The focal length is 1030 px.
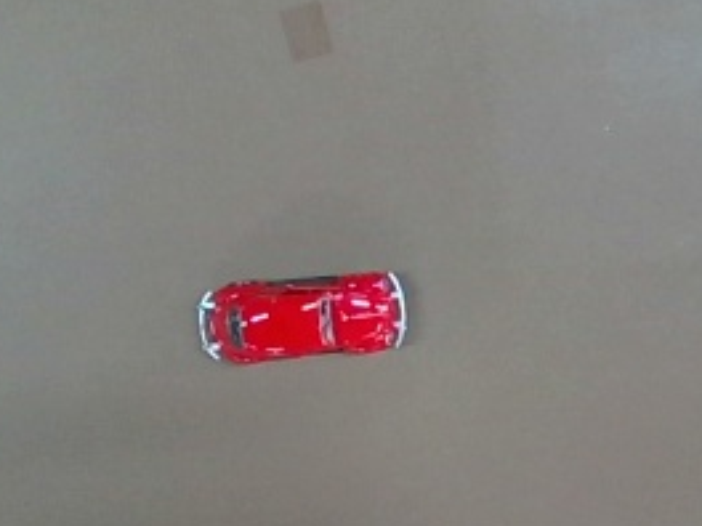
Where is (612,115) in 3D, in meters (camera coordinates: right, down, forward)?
(0.149, -0.083, 0.581)

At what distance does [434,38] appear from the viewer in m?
0.585

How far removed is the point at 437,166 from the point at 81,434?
26.5 cm

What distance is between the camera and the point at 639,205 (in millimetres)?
585

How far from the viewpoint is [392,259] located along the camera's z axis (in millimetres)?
600

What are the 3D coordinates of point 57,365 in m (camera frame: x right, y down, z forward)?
(-0.172, 0.061, 0.621)

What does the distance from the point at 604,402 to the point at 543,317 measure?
6.3cm

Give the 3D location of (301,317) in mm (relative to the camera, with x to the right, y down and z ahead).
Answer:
(-26, 31, 578)

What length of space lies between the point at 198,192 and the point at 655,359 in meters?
0.283

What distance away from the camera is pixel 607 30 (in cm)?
57.7

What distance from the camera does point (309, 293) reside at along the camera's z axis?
22.99 inches

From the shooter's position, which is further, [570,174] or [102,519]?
[102,519]

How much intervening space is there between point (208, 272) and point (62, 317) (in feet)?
0.298

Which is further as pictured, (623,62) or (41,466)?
(41,466)

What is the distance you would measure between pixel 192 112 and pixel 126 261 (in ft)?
0.309

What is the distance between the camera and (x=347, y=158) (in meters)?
0.596

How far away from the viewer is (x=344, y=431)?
0.612 m

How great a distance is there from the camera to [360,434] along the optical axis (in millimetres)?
611

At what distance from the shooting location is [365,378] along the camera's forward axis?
0.608m

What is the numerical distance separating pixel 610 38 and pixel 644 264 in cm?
12.9
